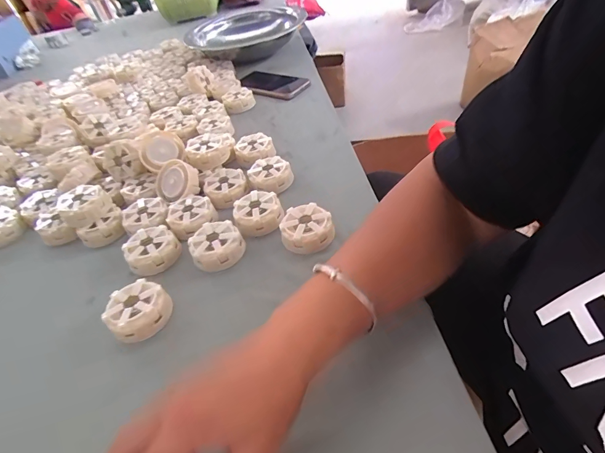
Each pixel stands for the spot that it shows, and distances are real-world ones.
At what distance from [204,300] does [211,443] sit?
0.186 metres

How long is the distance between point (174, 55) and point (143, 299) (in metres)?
0.718

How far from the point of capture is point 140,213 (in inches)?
18.55

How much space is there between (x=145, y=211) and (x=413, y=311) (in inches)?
13.93

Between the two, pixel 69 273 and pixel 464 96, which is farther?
pixel 464 96

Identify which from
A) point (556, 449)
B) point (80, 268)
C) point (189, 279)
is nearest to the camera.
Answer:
point (556, 449)

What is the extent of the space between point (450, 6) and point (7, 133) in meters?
2.379

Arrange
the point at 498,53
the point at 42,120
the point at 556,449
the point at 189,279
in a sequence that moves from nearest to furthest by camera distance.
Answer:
1. the point at 556,449
2. the point at 189,279
3. the point at 42,120
4. the point at 498,53

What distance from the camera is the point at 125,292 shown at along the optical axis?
0.378m

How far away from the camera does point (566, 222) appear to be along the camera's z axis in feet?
0.759

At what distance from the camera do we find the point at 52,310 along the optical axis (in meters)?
0.465

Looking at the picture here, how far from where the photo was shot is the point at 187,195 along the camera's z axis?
0.481 meters

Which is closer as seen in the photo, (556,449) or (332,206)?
(556,449)

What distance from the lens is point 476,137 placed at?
0.283 m

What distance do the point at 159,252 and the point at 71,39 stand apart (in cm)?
103.2

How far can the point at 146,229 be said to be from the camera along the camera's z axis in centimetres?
44.9

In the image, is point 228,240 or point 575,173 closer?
point 575,173

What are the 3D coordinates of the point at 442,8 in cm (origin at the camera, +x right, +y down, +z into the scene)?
(84.4, -131.9, 217.3)

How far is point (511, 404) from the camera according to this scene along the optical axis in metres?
0.328

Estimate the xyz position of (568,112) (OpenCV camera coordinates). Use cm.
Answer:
(16.6, -7.1, 22.3)

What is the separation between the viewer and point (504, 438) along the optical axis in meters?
0.335

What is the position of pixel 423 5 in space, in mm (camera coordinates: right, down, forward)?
(766, -1403, 2287)

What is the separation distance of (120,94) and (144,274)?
19.45 inches
